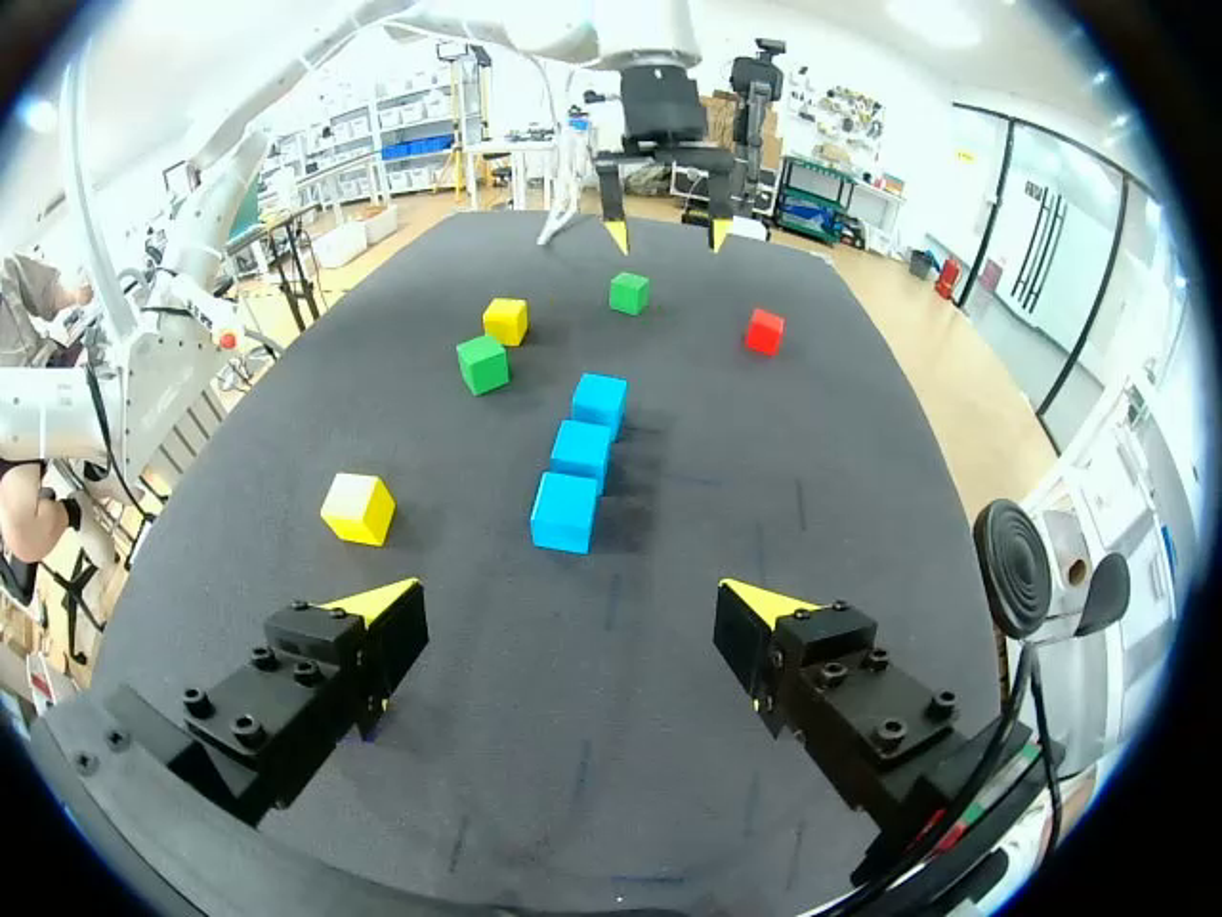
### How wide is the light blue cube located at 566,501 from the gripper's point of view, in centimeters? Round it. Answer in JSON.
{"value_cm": 3}

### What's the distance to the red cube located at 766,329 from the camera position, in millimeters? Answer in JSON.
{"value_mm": 330}

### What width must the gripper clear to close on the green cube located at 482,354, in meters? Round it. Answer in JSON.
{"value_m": 0.03}

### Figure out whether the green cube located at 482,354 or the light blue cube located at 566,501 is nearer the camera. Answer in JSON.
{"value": "light blue cube"}

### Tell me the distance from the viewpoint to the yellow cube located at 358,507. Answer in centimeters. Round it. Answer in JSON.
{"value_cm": 19}

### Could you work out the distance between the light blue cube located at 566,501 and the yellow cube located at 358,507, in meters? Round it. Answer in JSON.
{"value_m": 0.11}

